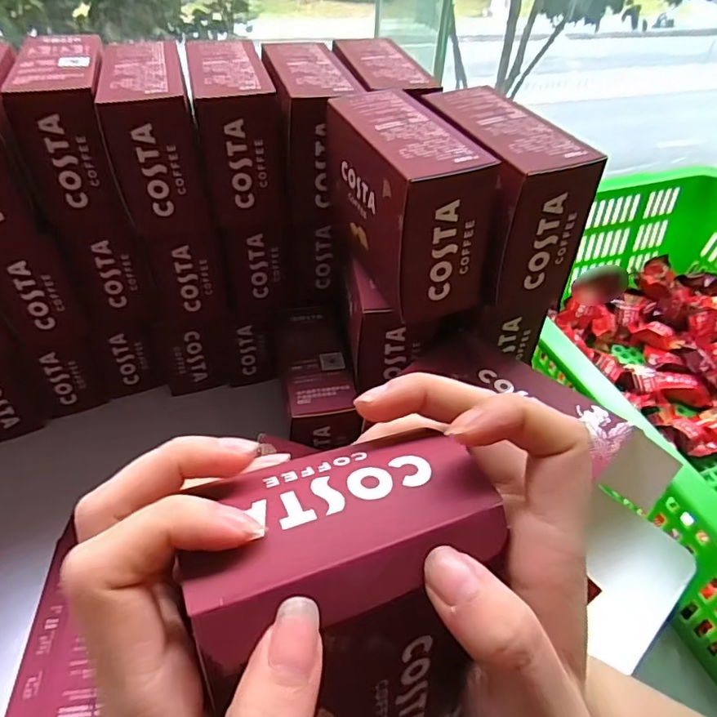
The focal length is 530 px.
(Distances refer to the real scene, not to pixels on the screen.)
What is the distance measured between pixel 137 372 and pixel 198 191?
202 millimetres

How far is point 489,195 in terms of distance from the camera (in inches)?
10.86

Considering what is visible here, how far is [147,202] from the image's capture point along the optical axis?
14.08 inches

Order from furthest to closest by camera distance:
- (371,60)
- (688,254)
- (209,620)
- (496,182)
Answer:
(688,254) > (371,60) > (496,182) > (209,620)

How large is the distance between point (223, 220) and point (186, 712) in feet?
1.062

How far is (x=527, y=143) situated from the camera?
289mm

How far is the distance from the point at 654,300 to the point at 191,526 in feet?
2.053

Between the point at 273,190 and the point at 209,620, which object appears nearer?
the point at 209,620

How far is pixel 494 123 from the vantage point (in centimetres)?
30.9

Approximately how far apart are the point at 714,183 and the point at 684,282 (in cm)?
11.6

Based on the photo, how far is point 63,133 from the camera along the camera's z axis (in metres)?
0.337

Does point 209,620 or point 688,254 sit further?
point 688,254

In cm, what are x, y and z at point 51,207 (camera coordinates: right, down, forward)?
(-21.1, -10.4, 36.5)

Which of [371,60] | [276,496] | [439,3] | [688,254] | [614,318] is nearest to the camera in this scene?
[276,496]

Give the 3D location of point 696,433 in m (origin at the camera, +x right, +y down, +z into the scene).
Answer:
(0.306, 0.068, 0.482)

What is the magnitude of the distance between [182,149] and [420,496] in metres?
0.288

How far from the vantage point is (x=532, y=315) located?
35.2 centimetres

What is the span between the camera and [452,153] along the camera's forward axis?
0.268 metres

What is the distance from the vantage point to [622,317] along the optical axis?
23.24 inches

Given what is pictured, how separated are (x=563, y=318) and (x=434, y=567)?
1.606ft

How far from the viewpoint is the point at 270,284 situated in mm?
449

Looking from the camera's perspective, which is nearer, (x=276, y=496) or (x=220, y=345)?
(x=276, y=496)

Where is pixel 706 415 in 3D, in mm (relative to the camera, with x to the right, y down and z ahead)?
(333, 54, 508)
